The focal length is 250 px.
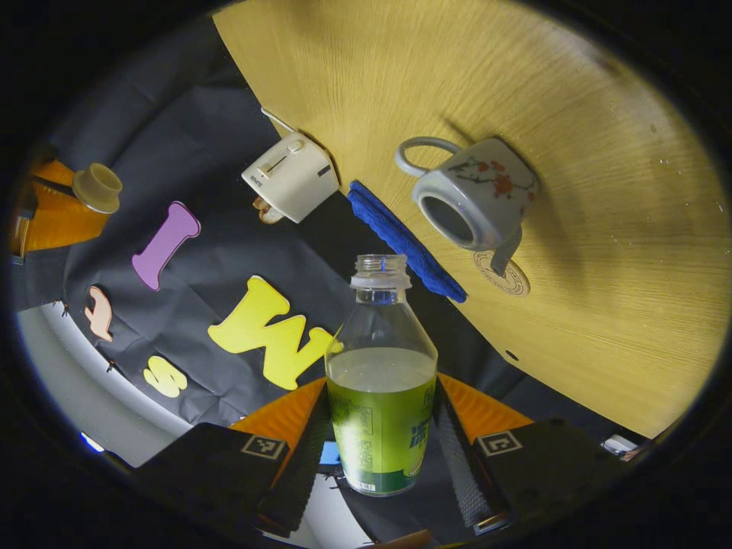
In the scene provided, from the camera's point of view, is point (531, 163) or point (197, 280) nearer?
point (531, 163)

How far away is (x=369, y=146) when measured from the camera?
263mm

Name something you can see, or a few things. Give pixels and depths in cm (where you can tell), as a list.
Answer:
- teapot [478, 194]: 9.5 cm
- water bottle [381, 382]
- toaster [293, 177]: 39.3 cm
- blue cloth [402, 241]

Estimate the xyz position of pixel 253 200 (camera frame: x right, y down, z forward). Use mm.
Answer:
(-308, -231, 589)

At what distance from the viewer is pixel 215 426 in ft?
0.211

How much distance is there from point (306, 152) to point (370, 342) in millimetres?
414

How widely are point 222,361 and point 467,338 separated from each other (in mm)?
820

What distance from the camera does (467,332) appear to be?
721 millimetres

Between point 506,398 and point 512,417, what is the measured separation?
0.922 meters

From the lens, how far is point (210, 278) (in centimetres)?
61.5

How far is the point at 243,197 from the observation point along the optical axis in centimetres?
57.6

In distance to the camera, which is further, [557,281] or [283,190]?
[283,190]

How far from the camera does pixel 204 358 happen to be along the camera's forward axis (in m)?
0.656

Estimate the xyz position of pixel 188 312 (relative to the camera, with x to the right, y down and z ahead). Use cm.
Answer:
(-57.2, 13.2, 62.5)

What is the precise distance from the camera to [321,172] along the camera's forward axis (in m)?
0.423

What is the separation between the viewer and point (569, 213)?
10.6 centimetres

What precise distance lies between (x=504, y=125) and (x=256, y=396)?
96.5 centimetres

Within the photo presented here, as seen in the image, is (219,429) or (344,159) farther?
(344,159)
